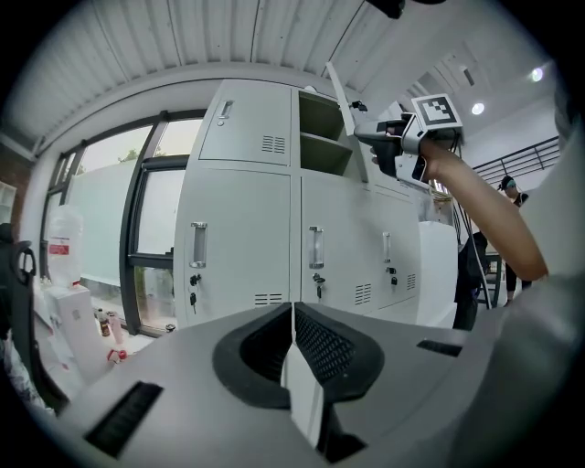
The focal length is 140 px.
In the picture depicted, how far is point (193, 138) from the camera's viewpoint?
40.57 inches

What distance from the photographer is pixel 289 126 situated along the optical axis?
0.393m

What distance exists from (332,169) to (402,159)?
523 mm

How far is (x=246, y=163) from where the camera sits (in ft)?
1.130

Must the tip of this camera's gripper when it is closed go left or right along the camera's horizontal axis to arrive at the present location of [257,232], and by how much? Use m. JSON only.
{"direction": "left", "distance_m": 0.094}

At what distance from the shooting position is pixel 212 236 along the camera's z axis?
0.305 meters

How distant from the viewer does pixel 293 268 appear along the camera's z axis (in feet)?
1.141

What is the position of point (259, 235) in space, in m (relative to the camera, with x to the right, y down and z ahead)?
(-0.082, 0.001, 0.334)

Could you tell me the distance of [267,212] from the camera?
34.6 centimetres

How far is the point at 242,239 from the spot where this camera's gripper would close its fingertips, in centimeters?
25.2

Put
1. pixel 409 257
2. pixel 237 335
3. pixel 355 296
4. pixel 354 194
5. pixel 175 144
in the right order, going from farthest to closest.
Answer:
pixel 175 144, pixel 409 257, pixel 354 194, pixel 355 296, pixel 237 335

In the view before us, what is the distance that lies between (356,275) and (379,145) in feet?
1.143

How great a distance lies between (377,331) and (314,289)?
30.6 cm

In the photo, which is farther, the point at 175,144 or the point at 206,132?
the point at 175,144

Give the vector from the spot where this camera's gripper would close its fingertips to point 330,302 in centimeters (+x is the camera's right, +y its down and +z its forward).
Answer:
(9.9, 13.6, 25.1)

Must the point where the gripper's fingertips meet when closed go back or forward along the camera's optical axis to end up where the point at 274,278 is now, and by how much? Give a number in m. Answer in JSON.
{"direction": "forward", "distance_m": 0.223}

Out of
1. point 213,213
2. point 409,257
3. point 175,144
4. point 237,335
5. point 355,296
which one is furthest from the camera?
point 175,144

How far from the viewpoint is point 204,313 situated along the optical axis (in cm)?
27.9

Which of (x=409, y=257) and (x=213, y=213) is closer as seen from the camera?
(x=213, y=213)

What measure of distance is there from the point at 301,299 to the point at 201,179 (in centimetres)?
41.0

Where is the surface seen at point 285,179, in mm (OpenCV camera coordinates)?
(-19, -155, 368)

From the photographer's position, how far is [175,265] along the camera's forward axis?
27.3cm

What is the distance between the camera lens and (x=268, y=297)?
0.324 meters

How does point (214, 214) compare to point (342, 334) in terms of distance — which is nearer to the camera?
point (342, 334)

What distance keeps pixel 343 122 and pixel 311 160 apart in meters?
0.290

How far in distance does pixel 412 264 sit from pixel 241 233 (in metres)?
0.674

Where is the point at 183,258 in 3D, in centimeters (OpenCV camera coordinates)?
(-26.3, 5.6, 28.1)
